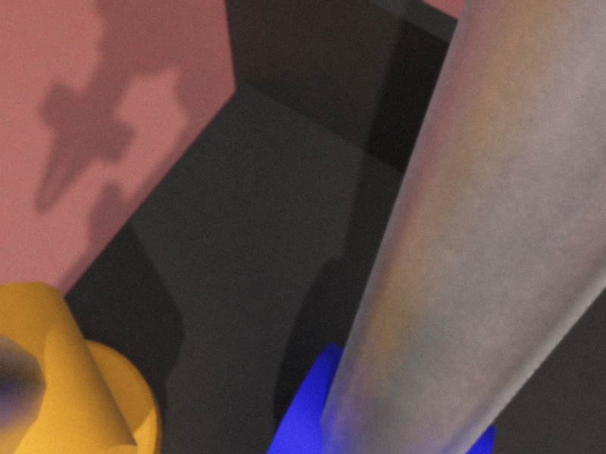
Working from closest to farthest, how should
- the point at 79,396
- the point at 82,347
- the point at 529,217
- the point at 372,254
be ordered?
the point at 529,217
the point at 79,396
the point at 82,347
the point at 372,254

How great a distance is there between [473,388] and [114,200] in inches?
58.71

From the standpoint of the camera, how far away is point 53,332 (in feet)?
1.556

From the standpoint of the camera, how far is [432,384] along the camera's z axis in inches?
12.42

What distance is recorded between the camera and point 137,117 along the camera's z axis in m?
1.803

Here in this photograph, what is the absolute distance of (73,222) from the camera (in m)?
1.697

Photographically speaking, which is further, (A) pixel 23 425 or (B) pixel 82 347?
(B) pixel 82 347

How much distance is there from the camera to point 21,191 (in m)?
1.726

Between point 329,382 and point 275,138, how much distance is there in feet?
0.959

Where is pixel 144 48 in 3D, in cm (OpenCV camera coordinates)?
(-37.7, -42.4, 188.0)

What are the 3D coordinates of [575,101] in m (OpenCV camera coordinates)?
(0.064, -0.030, 0.187)

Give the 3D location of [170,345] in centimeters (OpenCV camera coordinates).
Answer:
(-10.5, 9.4, 63.0)

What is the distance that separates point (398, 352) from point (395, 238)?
0.173 ft

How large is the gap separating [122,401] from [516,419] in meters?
0.298

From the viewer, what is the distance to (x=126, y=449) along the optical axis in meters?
0.468

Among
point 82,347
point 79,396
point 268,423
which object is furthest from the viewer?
point 268,423

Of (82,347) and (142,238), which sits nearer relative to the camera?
(82,347)

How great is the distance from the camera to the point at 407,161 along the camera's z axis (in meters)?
0.673

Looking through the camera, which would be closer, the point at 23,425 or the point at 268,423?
the point at 23,425

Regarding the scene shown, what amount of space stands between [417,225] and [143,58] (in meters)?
1.706

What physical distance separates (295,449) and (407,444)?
4.32 inches

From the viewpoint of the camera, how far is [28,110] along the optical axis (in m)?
1.809

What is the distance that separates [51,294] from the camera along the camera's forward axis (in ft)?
1.632
